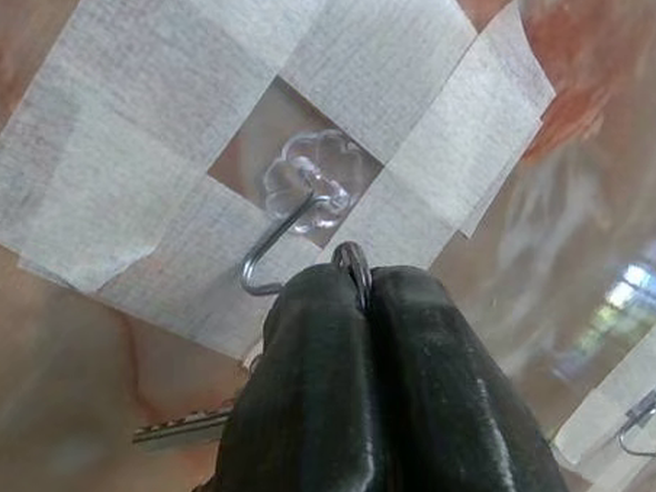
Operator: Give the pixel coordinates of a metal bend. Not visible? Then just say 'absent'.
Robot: (302,208)
